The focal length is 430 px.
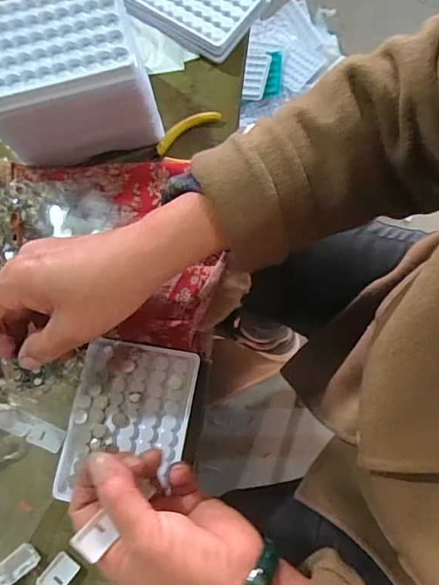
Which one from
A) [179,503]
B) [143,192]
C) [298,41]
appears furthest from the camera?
[298,41]

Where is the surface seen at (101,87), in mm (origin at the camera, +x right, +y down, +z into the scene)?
(-89, -153, 341)

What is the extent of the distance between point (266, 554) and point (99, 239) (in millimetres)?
219

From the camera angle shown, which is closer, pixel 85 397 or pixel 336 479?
pixel 85 397

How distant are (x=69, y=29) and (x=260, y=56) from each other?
61.1 cm

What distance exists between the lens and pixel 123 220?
1.300 feet

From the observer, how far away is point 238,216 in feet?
0.899

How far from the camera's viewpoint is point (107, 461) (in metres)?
0.257

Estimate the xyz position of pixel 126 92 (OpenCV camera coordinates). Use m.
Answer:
(-0.072, -0.154, 0.352)

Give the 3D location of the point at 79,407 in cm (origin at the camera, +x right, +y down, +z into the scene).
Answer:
(-11.2, 9.3, 34.6)

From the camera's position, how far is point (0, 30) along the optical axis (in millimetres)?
346

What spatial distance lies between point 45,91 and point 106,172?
8.1 centimetres

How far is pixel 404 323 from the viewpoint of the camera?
226mm

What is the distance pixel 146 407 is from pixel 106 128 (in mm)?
241

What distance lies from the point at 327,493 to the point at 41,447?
0.924ft

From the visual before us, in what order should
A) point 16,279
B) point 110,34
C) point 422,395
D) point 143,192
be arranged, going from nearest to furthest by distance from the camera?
point 422,395 < point 16,279 < point 110,34 < point 143,192

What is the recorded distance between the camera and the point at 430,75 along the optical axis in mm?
254

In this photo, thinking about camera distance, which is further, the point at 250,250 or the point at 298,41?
the point at 298,41

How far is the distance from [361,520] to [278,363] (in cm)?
48.3

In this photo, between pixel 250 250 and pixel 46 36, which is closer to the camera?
pixel 250 250

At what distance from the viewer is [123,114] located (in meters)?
0.376

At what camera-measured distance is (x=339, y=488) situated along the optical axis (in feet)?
1.425

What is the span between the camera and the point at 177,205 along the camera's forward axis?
0.285 metres
